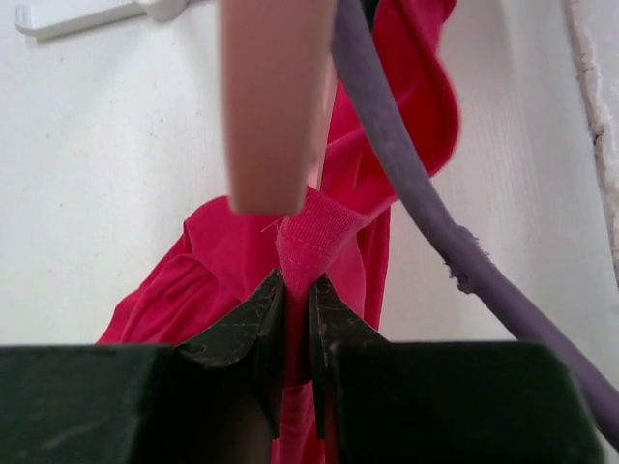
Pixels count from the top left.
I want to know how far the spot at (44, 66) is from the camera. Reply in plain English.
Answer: Close to 0.458 metres.
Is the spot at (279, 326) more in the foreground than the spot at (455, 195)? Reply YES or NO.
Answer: YES.
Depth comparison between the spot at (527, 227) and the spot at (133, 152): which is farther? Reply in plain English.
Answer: My answer is the spot at (133, 152).
